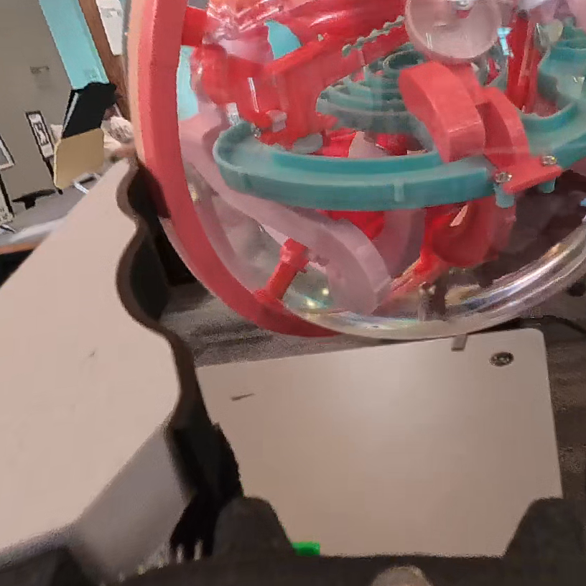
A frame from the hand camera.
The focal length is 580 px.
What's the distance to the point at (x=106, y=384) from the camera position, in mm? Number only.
82

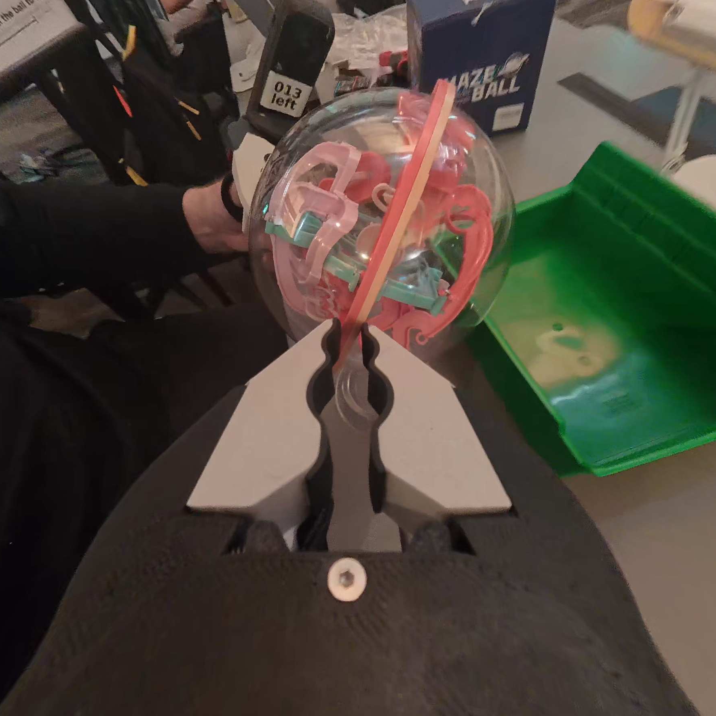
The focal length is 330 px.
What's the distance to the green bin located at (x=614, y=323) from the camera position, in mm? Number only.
349

